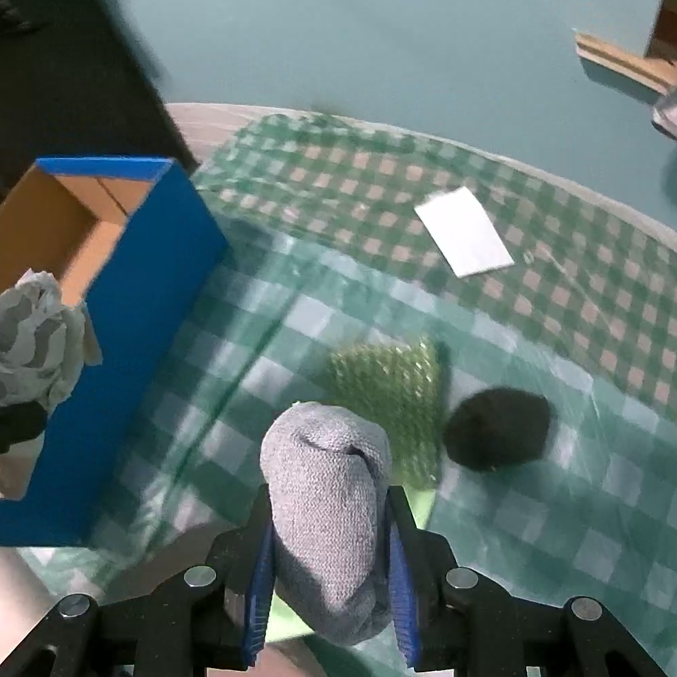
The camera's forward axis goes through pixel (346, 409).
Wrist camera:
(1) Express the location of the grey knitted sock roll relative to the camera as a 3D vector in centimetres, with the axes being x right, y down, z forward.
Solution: [-0.2, 1.5, 9.8]
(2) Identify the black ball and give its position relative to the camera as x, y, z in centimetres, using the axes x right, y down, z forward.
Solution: [9.9, 2.0, 22.9]
